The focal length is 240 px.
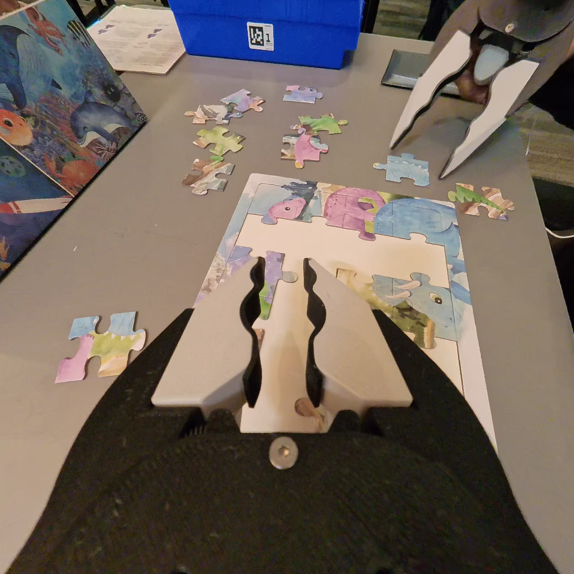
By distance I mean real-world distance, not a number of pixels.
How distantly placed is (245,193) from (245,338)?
210 millimetres

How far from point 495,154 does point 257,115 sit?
0.987 ft

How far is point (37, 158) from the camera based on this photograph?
0.219 metres

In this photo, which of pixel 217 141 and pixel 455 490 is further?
pixel 217 141

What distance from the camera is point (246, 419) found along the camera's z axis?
155mm

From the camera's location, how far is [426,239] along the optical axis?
0.227 meters

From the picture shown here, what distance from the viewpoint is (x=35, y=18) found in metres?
0.214

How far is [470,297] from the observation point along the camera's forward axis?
0.651 feet

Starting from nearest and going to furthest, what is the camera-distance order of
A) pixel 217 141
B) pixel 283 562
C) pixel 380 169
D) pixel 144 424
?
pixel 283 562 → pixel 144 424 → pixel 380 169 → pixel 217 141

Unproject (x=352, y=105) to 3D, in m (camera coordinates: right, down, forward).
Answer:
(0.093, -0.258, 0.344)

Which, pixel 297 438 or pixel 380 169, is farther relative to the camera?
pixel 380 169

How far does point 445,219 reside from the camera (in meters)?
0.240

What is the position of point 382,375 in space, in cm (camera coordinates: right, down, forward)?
(2.8, 2.5, 7.0)

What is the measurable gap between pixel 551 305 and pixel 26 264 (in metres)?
0.437

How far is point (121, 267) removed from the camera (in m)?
0.209

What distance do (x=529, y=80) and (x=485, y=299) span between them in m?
0.196

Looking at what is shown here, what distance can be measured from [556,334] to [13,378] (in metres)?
0.389

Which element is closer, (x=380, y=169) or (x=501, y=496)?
(x=501, y=496)

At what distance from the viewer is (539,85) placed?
20.8 centimetres

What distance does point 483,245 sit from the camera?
0.735 ft

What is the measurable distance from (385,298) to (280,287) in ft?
0.279

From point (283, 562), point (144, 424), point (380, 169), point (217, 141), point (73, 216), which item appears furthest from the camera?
point (217, 141)

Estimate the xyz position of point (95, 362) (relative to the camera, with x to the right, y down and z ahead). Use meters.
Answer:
(-0.134, 0.053, 0.172)
